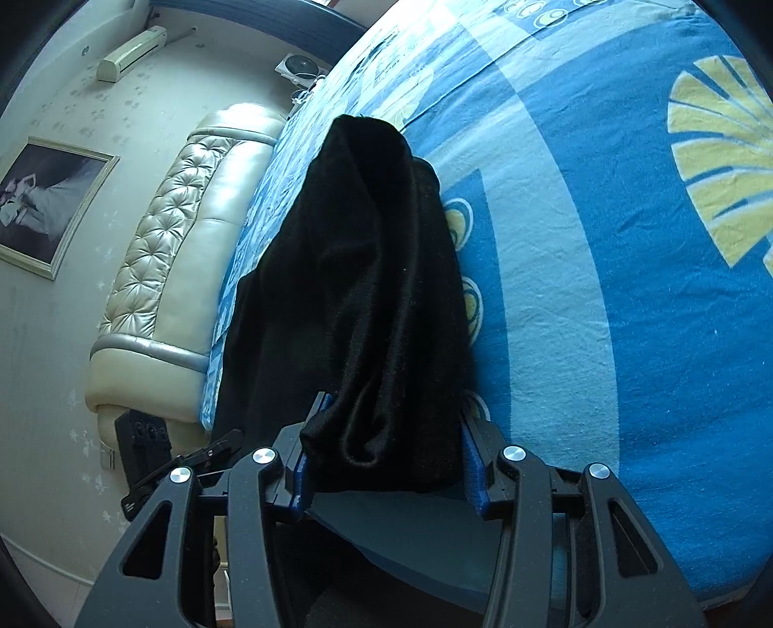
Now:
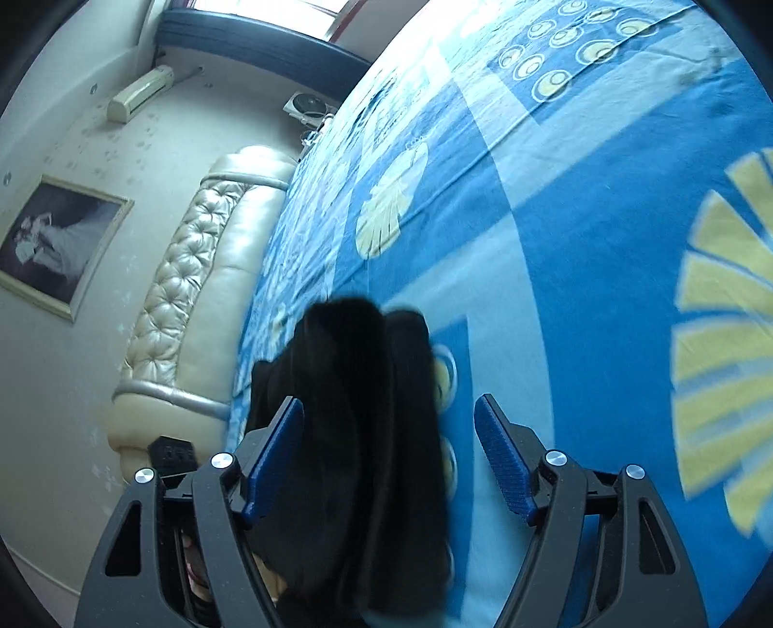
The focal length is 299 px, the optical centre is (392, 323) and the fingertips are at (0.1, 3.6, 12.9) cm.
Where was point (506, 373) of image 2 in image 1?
[526, 199]
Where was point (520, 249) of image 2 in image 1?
[527, 114]
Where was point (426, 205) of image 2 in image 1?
[432, 105]
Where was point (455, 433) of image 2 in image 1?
[476, 265]
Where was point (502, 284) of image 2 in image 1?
[512, 139]
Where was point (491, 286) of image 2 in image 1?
[502, 143]
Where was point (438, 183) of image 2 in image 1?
[445, 89]
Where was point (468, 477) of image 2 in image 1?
[497, 306]
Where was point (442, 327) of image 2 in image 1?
[454, 184]
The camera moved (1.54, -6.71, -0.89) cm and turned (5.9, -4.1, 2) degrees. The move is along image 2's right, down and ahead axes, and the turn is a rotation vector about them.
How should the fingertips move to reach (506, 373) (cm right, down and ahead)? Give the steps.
In image 1: (526, 199)
Lens distortion: too large to triangulate
Depth ≈ 12.3 cm
Right of the camera ≈ 5.0 cm
Down from the camera ≈ 2.2 cm
From the fingertips = (right, down, depth) − fingertips = (5.0, 2.2, 12.3) − (0.1, 3.6, 12.9) = (4.9, -1.4, -0.6) cm
Is that point where the fingertips would close? maybe
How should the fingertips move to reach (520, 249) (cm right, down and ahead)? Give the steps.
In image 1: (527, 114)
Lens distortion: too large to triangulate
Depth ≈ 13.3 cm
Right of the camera ≈ 6.3 cm
Down from the camera ≈ -3.6 cm
From the fingertips = (right, down, depth) − fingertips = (6.3, -3.6, 13.3) − (0.1, 3.6, 12.9) = (6.2, -7.2, 0.4) cm
Is that point where the fingertips would close? no
